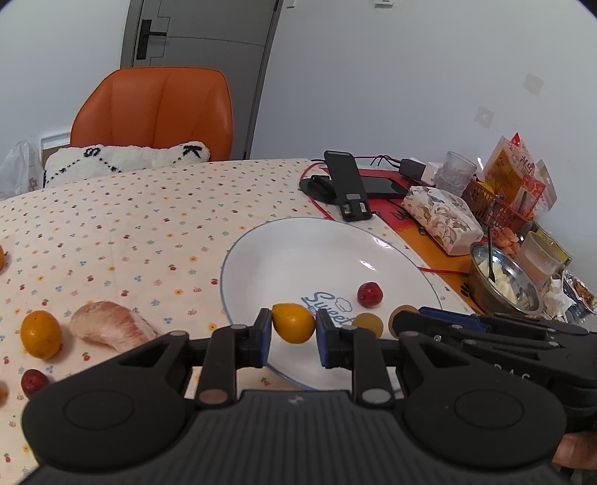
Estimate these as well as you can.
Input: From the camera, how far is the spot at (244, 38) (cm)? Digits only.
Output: 126.9
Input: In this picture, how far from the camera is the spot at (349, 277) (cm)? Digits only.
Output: 29.3
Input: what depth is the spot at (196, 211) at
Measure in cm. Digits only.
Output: 34.3
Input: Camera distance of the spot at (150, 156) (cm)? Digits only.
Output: 58.8
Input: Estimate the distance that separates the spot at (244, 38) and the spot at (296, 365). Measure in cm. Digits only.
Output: 173.8
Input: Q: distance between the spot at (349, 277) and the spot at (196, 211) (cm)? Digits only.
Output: 20.8
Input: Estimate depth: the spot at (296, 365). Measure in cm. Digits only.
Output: 19.7
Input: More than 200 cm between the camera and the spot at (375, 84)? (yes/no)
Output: No
